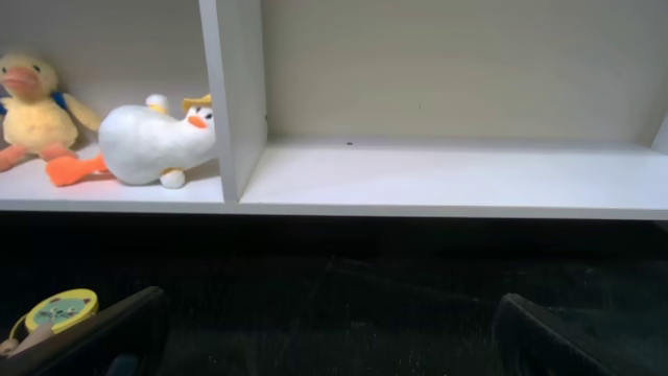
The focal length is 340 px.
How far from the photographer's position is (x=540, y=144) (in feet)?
1.515

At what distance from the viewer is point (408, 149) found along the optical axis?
17.37 inches

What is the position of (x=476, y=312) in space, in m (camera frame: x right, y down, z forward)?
(0.131, 0.111, 0.312)

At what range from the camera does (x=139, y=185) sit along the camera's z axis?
356mm

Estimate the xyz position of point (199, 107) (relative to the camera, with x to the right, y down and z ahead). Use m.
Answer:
(-0.141, -0.089, 0.355)

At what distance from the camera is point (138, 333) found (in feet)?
0.278

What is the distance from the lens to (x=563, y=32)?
0.424m

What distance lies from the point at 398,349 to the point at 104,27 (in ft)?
1.607

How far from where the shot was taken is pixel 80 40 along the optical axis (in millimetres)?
420

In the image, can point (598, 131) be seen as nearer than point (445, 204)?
No

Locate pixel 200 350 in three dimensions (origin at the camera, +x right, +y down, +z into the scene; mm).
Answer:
(-109, 130, 277)

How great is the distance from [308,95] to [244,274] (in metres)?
0.251

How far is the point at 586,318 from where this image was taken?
0.302 m

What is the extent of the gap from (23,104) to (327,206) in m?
0.364

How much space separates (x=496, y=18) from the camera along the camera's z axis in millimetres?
418

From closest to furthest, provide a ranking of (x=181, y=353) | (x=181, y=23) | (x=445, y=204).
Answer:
(x=181, y=353) → (x=445, y=204) → (x=181, y=23)

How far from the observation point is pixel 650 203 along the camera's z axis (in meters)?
0.327

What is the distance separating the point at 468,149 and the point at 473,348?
251mm

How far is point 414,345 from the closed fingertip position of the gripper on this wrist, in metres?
0.222

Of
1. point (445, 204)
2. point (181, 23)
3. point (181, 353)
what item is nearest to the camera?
point (181, 353)

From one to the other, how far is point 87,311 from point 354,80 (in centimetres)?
38.2

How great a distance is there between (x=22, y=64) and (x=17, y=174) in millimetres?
126

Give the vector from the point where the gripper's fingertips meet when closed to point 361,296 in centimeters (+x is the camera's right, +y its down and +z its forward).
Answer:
(2.6, 7.2, 23.1)

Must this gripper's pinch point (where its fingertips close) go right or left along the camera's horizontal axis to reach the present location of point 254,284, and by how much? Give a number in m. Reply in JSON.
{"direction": "left", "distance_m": 0.080}

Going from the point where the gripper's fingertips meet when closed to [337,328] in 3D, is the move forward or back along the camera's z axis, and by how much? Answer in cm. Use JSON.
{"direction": "forward", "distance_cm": 19.9}

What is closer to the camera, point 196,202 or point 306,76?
point 196,202

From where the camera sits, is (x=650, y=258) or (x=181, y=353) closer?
(x=181, y=353)
